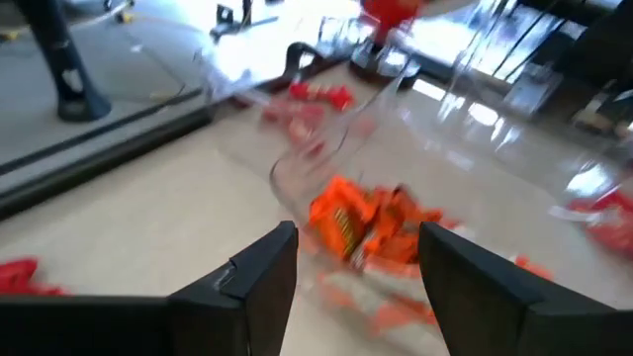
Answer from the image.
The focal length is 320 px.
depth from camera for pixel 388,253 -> I'd say 10.5in.
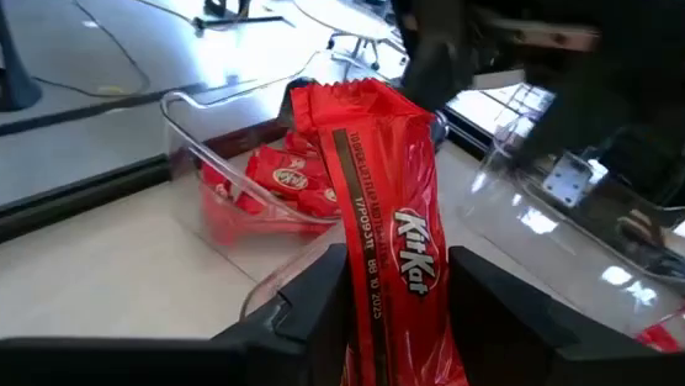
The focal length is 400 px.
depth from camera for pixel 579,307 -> I'd say 16.9in.
